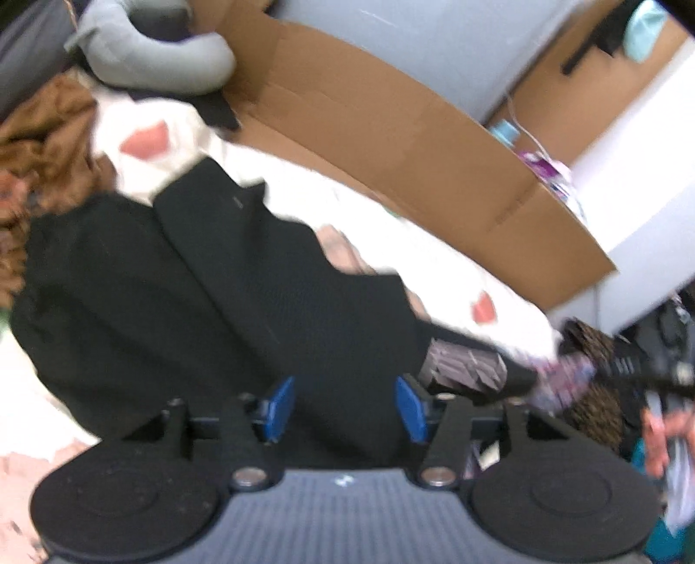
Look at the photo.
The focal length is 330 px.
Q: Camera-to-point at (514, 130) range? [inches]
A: 18.9 in
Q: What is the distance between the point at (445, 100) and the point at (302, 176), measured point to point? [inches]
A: 10.5 in
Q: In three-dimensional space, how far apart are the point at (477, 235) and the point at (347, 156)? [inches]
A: 11.2 in
